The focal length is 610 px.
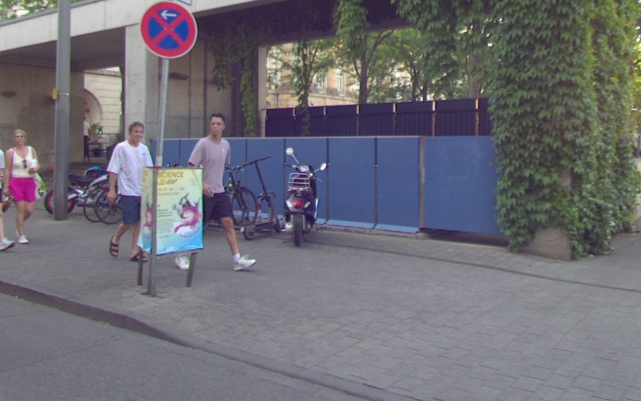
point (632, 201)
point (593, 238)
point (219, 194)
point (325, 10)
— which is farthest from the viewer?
point (325, 10)

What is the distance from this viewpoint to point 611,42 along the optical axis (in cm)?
868

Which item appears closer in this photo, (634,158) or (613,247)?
(613,247)

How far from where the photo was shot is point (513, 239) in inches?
331

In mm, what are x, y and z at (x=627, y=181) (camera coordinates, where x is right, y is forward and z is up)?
(4954, 9744, 301)

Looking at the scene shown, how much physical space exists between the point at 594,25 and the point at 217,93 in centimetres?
1030

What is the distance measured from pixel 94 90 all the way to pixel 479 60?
41.4 m

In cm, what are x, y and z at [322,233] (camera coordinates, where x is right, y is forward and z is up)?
(4, 1008, -52)

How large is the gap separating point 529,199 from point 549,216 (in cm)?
34

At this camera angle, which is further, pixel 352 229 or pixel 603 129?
pixel 352 229

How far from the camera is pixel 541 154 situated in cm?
806

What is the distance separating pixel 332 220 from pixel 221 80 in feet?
16.9

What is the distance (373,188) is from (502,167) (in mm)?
2270

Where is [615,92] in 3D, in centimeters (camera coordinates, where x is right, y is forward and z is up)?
(428, 862, 151)

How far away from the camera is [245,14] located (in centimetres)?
1342

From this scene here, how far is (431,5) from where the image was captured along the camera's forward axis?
8.93 metres

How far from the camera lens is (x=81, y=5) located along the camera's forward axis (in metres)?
14.8

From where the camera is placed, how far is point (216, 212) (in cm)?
736

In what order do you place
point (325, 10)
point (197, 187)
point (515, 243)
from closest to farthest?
point (197, 187) → point (515, 243) → point (325, 10)

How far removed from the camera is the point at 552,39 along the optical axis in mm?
7852

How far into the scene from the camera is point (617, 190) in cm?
901

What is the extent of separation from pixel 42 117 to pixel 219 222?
1626 cm

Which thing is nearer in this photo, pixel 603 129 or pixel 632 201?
pixel 603 129
